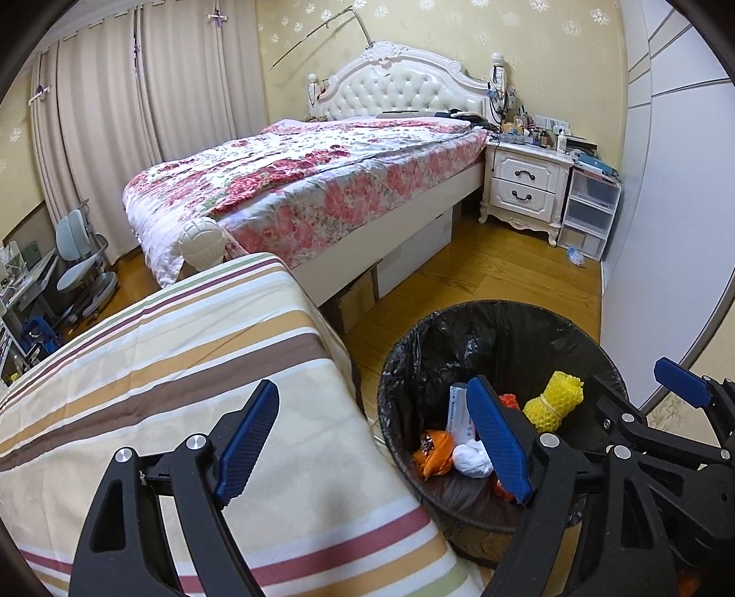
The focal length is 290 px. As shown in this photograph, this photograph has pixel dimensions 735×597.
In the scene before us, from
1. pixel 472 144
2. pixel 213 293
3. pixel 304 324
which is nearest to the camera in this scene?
pixel 304 324

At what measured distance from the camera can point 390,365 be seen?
0.264m

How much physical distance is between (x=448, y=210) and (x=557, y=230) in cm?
73.9

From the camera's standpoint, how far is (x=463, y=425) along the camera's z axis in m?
0.292

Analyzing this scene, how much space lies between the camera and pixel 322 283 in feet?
2.752

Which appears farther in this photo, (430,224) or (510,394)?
(430,224)

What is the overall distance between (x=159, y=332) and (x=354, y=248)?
0.710m

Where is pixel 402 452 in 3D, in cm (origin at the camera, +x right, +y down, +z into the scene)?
(3.0, 13.0, 21.5)

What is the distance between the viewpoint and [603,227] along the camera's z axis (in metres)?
1.240

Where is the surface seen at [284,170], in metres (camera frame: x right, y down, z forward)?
(-0.224, -0.347, 0.689)

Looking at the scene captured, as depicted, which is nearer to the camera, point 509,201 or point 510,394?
point 510,394

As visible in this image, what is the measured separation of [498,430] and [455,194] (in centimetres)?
148.3

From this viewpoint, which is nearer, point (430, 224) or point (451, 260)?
point (430, 224)

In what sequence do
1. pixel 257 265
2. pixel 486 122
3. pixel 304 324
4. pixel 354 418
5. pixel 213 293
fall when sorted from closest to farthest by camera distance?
pixel 354 418, pixel 304 324, pixel 213 293, pixel 257 265, pixel 486 122

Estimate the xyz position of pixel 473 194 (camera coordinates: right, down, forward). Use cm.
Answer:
(72.7, -72.3, 177.8)

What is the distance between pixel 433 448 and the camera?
271 mm

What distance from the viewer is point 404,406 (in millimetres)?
261

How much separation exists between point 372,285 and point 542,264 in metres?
0.982

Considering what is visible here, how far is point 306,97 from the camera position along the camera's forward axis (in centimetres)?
247.7

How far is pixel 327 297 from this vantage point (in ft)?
2.874

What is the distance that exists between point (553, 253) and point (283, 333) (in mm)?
1720

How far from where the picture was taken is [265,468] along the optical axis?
5.41 inches

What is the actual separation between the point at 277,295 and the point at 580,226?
1.791 m
